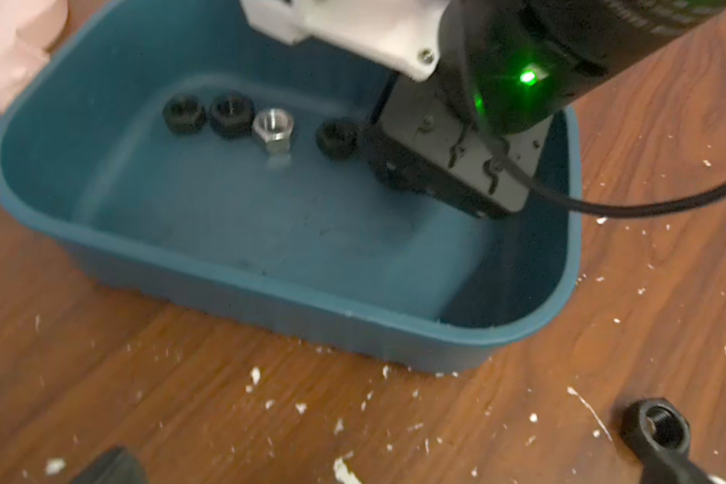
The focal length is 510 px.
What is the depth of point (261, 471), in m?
0.207
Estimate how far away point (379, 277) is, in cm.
26.1
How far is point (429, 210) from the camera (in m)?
0.288
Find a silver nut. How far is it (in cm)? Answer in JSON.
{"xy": [274, 120], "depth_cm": 30.3}
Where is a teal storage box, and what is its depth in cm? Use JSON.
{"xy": [279, 245], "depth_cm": 26.6}
